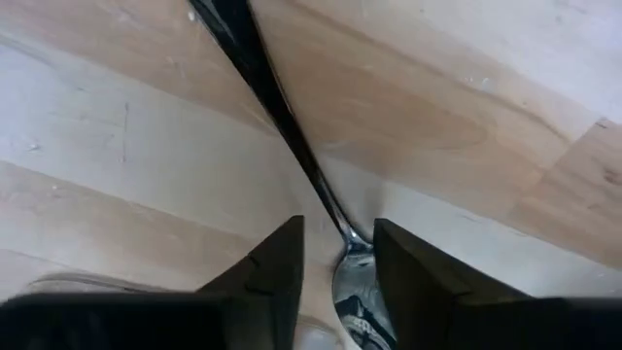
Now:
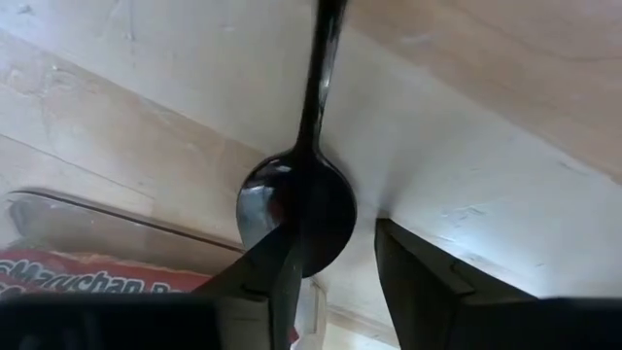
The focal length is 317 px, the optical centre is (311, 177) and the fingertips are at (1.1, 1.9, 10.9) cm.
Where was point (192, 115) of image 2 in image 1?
[175, 212]
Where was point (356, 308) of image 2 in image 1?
out of view
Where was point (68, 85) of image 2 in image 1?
[65, 198]
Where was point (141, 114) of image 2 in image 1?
[128, 215]
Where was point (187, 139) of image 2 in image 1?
[169, 231]
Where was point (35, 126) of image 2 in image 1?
[30, 235]
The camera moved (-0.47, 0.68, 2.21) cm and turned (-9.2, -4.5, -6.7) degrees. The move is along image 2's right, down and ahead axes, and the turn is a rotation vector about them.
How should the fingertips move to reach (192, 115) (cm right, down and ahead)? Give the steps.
Same point in image 1: (175, 212)
Lens distortion: small
Corrected for the turn = (175, 212) rotated by (9.2, 4.5, 6.7) degrees = (204, 147)
Disparity in y = 147 - 115 = 32 px
Pixels from centre = 147 - 177 = -30 px
Depth = (focal length × move down - pixels from centre × move ahead) / disparity = (317 × 0.68 - (-30) × 2.21) / 32 = (215.56 - (-66.3)) / 32 = 281.86 / 32 = 8.8 cm
Right of the camera = (x - centre x) × depth / focal length = (192 - 311) × 8.8 / 317 = -3.3 cm
Down from the camera = (y - centre y) × depth / focal length = (115 - 177) × 8.8 / 317 = -1.7 cm
From the fingertips = (right, down, depth) - fingertips = (-3.3, -1.7, 8.8) - (1.1, 1.9, 10.9) = (-4.4, -3.6, -2.1) cm
Would closing now pinch that exact spot? no
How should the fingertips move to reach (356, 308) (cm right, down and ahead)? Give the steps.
Same point in image 1: out of view, so can't triangulate
Depth ≈ 14.9 cm
Right of the camera = (x - centre x) × depth / focal length = (356 - 311) × 14.9 / 317 = 2.1 cm
Down from the camera = (y - centre y) × depth / focal length = (308 - 177) × 14.9 / 317 = 6.2 cm
From the fingertips = (right, down, depth) - fingertips = (2.1, 6.2, 14.9) - (1.1, 1.9, 10.9) = (1.0, 4.3, 4.0) cm
Would closing now pinch that exact spot? no
